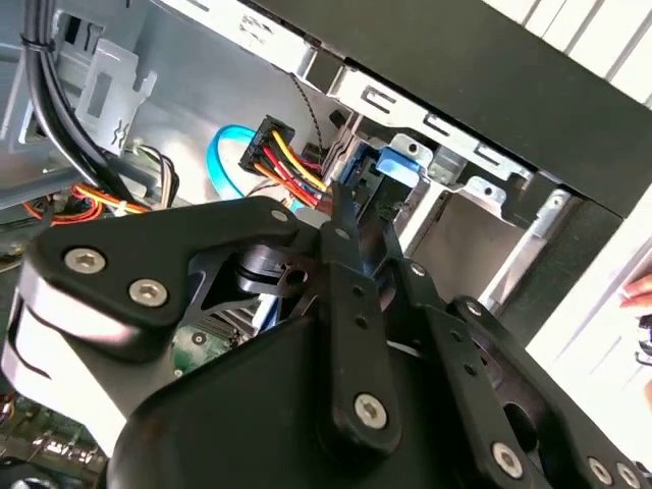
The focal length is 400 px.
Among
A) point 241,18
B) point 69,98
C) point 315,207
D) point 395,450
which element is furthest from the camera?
point 69,98

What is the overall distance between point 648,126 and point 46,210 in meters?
0.328

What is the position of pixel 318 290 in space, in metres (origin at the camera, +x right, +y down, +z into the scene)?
(-0.001, 0.012, 0.097)

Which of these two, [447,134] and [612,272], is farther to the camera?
[612,272]

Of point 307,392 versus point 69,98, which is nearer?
point 307,392

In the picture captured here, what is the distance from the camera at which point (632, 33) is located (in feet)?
0.950

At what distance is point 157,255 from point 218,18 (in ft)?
0.308

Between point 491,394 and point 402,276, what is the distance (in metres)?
0.046

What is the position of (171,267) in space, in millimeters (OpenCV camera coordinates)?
(-30, 5, 78)

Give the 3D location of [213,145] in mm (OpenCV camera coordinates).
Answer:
(-47, -41, 169)

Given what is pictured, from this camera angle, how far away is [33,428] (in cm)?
36.3

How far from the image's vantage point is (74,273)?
0.067 m

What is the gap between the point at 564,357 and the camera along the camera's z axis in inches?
14.78

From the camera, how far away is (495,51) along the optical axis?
0.133m

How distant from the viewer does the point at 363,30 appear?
0.429 feet

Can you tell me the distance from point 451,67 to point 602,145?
6.2 cm

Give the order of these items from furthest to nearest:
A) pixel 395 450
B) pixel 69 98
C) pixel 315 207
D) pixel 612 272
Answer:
pixel 612 272 > pixel 69 98 > pixel 315 207 > pixel 395 450

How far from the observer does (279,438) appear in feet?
0.198

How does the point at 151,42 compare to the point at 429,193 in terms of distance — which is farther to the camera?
the point at 151,42

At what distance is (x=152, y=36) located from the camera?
284 millimetres

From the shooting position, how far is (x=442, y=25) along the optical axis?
0.131 m

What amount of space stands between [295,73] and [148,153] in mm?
172

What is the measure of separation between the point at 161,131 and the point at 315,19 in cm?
21.6
